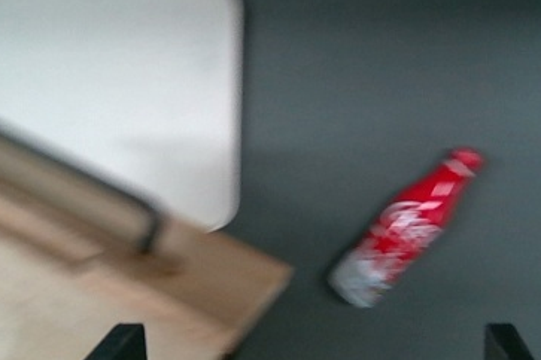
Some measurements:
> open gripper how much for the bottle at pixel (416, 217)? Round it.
Close to 6 centimetres.
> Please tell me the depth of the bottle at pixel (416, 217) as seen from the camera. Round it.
The depth is 56 centimetres.
